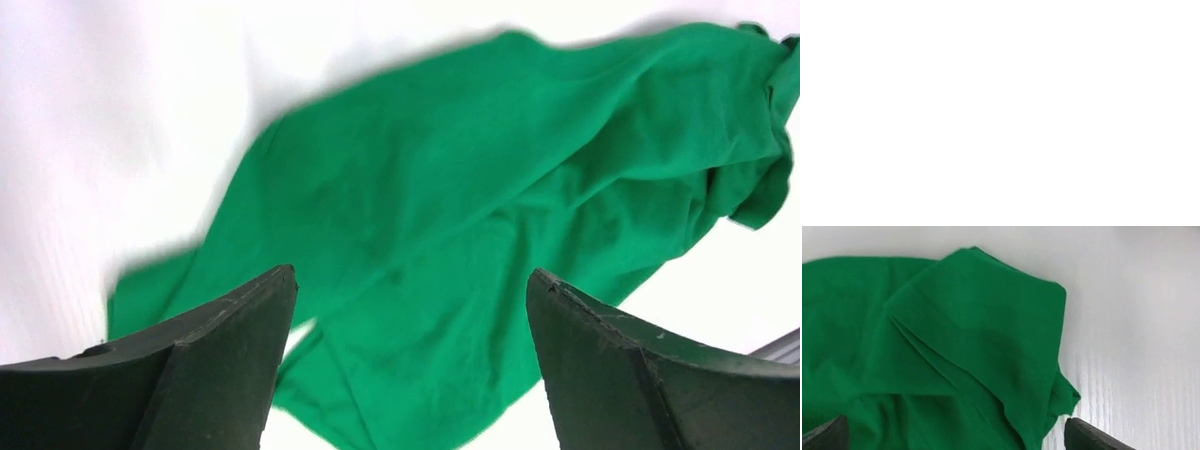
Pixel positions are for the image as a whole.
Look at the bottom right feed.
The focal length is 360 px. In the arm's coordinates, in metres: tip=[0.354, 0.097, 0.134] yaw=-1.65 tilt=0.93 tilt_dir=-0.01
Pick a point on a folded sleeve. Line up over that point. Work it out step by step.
Folded sleeve: pixel (987, 347)
Going straight down, the gripper lands at: (970, 414)
Error right in the image ≈ 0.012 m
Error up in the image ≈ 0.044 m
Image right, in the arm's axes = (cos(yaw), sin(yaw)) = (cos(-1.65), sin(-1.65)) = (-0.079, -0.997)
Image up, in the arm's axes = (-sin(yaw), cos(yaw)) = (0.997, -0.079)
Move = error right × image right + error up × image up = 0.012 × (-0.079, -0.997) + 0.044 × (0.997, -0.079) = (0.043, -0.015) m
New position = tip + move = (0.354, 0.097) + (0.043, -0.015) = (0.397, 0.082) m
Distance to move = √(0.043² + (-0.015)²) = 0.046 m
Lined up to begin with (within 0.02 m)? 0.046 ≥ 0.02, so no
